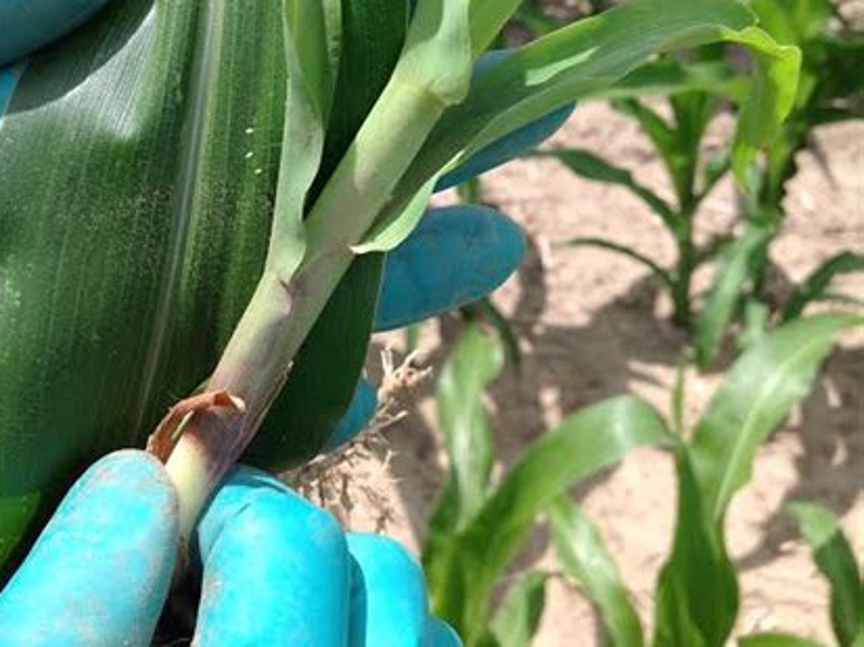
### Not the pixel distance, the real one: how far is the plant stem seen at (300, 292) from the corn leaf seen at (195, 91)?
3.4 centimeters

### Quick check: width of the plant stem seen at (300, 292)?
1.0 centimeters

